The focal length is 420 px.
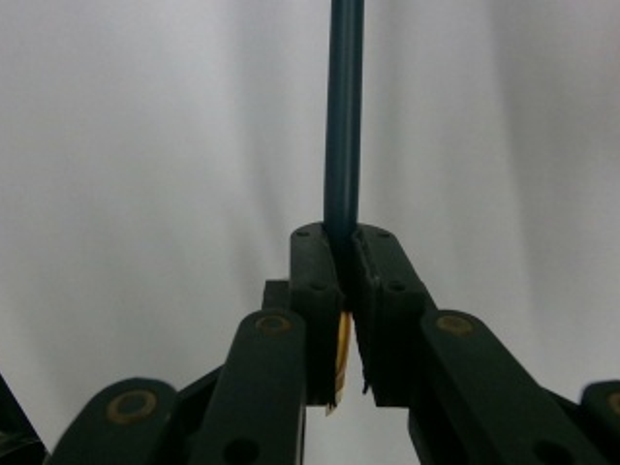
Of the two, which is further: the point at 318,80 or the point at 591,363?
the point at 591,363

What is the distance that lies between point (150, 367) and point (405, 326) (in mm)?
127

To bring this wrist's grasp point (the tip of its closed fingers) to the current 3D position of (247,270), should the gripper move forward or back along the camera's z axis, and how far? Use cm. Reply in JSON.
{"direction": "forward", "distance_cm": 4.2}

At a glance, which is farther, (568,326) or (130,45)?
(568,326)

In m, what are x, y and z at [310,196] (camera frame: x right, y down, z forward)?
(0.000, -0.013, 0.148)

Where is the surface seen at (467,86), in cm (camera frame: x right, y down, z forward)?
(5.3, -4.9, 14.0)

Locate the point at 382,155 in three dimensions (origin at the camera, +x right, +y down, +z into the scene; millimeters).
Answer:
(25, -26, 146)

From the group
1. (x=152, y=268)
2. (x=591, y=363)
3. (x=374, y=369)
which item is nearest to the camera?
(x=374, y=369)

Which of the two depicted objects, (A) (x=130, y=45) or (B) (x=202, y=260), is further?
(B) (x=202, y=260)

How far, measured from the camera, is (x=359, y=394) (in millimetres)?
173

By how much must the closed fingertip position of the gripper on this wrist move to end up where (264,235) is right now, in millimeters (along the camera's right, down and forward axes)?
(-23, -5, 39)

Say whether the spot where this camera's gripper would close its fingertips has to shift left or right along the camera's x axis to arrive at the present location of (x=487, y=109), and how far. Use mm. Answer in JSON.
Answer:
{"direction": "right", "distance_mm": 53}

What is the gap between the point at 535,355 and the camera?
0.568ft

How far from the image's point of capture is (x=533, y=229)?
0.514ft

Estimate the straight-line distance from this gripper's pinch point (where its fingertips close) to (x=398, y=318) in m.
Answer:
0.042

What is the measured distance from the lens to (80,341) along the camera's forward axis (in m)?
0.160

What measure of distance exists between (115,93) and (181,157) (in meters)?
0.028

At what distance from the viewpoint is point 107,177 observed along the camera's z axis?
14.2 centimetres

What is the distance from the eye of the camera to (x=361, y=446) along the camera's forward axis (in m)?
0.181

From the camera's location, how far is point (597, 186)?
15.3cm

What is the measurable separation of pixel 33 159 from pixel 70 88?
2.8 cm

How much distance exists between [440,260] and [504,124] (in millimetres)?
52

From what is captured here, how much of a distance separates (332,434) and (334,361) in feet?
0.399

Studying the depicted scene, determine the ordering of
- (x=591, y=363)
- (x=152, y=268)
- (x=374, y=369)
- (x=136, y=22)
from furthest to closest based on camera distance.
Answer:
(x=591, y=363)
(x=152, y=268)
(x=136, y=22)
(x=374, y=369)

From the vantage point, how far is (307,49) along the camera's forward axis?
0.134 m

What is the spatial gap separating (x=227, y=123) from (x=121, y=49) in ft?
0.130

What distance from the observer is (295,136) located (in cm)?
14.2
